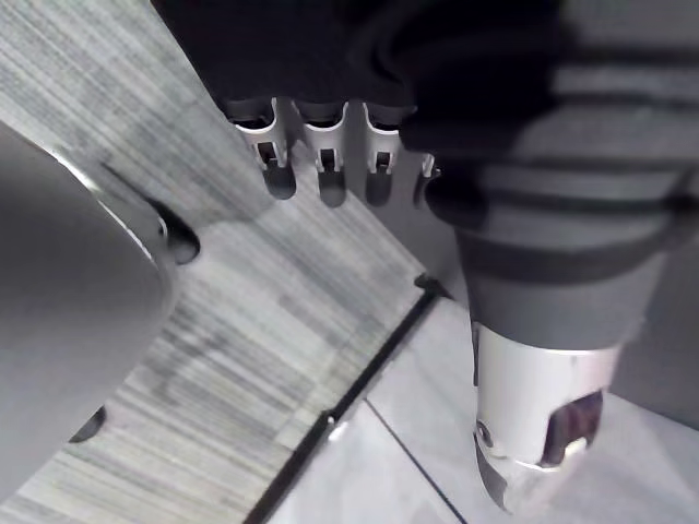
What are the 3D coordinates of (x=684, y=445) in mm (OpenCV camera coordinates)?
(293, 156, 303)

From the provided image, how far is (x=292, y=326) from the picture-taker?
66.1 centimetres

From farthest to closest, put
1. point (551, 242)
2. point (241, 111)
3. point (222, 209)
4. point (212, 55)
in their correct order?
point (222, 209)
point (241, 111)
point (212, 55)
point (551, 242)

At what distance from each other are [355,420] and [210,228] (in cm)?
45.3

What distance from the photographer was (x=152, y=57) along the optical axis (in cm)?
52.9

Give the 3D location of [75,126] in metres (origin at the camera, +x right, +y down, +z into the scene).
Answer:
(-0.430, -0.223, 0.509)

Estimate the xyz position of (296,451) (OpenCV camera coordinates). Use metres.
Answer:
(-0.133, 0.373, 0.707)

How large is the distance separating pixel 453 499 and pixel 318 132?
0.466 metres

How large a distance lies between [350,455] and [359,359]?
0.186m

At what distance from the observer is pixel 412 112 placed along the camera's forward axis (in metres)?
0.064

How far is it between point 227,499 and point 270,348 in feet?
1.038

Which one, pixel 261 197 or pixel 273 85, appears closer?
pixel 273 85

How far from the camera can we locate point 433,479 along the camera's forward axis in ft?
1.510

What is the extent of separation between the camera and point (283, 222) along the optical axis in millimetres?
615

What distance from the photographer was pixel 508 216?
0.054m

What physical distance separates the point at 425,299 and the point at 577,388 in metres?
0.694

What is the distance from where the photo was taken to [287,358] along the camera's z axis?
0.669 metres

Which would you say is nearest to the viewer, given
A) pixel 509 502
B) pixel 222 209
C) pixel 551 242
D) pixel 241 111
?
pixel 551 242

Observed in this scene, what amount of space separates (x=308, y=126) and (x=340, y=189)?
0.048 m

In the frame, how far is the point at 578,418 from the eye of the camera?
0.074 metres

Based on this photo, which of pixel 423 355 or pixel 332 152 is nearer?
pixel 332 152

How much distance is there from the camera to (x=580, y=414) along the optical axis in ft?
0.238
